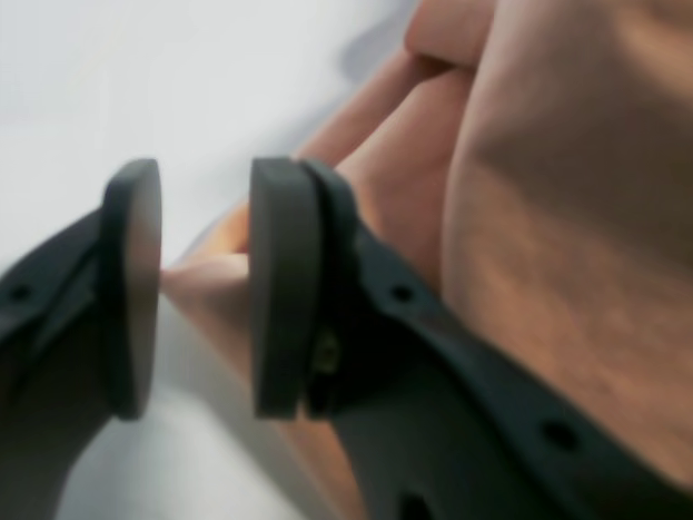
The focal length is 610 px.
Please tell me the depth of the spot at 104,91 as seen from the camera.
149mm

Estimate how far from the lens the spot at 187,405 is.
138mm

Looking at this photo, what's the depth of the spot at 216,405?
139mm

Need to know if the spot at 270,177 is further from the camera than the spot at 124,477.
No

What depth would a depth sensor at the camera report for the spot at 398,285?
90mm

In this photo, does the spot at 149,109 lie less than 300mm from the point the shot was taken from?
Yes

